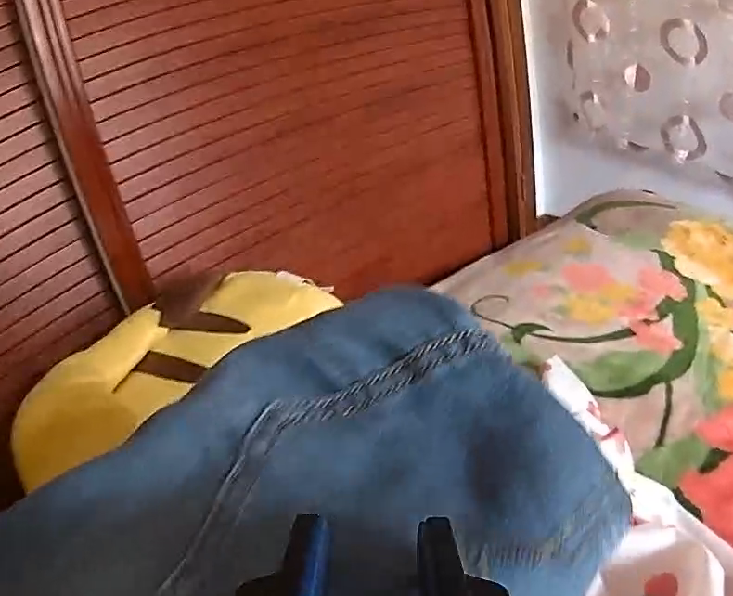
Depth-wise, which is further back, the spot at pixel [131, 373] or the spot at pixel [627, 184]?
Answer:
The spot at pixel [627, 184].
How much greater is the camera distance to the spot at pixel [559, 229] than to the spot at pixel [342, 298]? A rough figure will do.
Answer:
Roughly 0.16 m.
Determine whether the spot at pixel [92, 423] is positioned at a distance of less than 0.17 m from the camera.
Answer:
Nope.
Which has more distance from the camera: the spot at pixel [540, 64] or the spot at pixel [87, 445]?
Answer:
The spot at pixel [540, 64].
